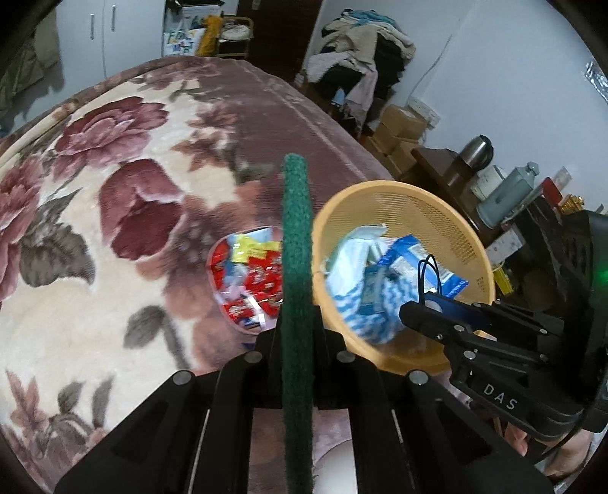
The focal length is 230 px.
In the comparison between the dark side table at pixel 448,167 and the floral blanket at pixel 114,212, the closer to the camera is the floral blanket.
Given point 485,144 and the basket at pixel 418,205, the farther one from the lens is point 485,144.
Looking at point 297,55 and point 318,197, the camera sits closer to point 318,197.
